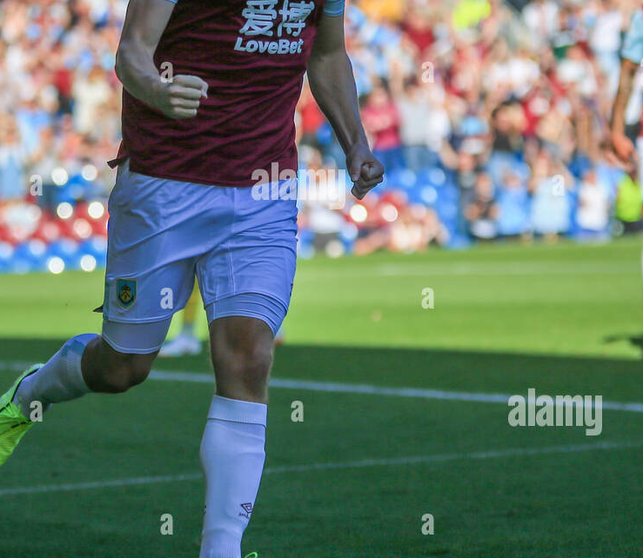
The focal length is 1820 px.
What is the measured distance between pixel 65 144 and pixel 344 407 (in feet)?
47.3

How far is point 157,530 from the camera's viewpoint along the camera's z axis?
6.13 m

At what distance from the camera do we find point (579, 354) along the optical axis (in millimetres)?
11077

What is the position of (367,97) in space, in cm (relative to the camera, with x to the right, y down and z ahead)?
(63, -246, 2467)

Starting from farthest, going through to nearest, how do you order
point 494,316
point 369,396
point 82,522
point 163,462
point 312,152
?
point 312,152
point 494,316
point 369,396
point 163,462
point 82,522

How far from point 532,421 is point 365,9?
19.0 metres

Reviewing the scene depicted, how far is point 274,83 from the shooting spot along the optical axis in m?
5.35

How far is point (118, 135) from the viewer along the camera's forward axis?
81.2ft

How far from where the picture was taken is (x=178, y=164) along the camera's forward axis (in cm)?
526

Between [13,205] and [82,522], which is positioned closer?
[82,522]

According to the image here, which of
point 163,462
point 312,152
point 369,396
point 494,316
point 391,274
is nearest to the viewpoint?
point 163,462

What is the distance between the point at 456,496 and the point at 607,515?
0.67 m

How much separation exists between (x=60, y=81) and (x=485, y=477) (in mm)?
18615

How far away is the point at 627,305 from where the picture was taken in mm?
14379

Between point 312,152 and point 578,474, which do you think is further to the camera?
point 312,152

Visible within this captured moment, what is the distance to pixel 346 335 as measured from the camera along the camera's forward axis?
42.9ft

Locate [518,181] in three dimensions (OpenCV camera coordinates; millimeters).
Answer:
(2583, -1286, 23961)

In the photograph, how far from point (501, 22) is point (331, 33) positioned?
22.0 m

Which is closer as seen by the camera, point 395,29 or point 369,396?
point 369,396

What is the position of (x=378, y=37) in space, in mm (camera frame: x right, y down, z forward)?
(804, -3431, 25846)

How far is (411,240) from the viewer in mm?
23527

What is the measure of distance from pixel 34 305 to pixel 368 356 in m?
5.74

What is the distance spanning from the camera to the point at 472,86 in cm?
2512
